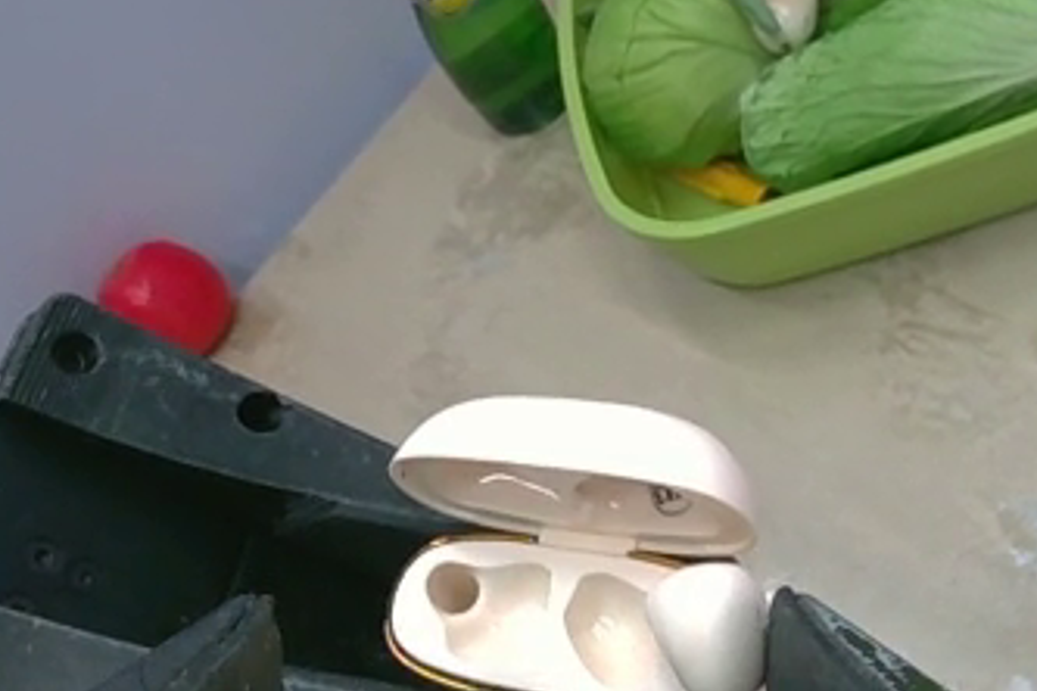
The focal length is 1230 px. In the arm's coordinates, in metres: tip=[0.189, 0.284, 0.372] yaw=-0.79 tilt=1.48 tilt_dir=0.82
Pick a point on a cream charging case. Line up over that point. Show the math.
Cream charging case: pixel (599, 499)
Spot straight below the gripper: (576, 674)
Error right in the image ≈ 0.006 m
Error up in the image ≈ 0.022 m
Image right, in the arm's axes = (cos(yaw), sin(yaw)) = (cos(-0.79), sin(-0.79)) = (0.704, -0.710)
Image up, in the arm's axes = (-sin(yaw), cos(yaw)) = (0.710, 0.704)
Move = error right · image right + error up · image up = 0.006 · (0.704, -0.710) + 0.022 · (0.710, 0.704) = (0.020, 0.011) m
Target = tip + move = (0.189, 0.284) + (0.020, 0.011) = (0.209, 0.295) m
Distance to move = √(0.020² + 0.011²) = 0.023 m
Lined up to begin with (within 0.02 m)? 0.023 ≥ 0.02, so no
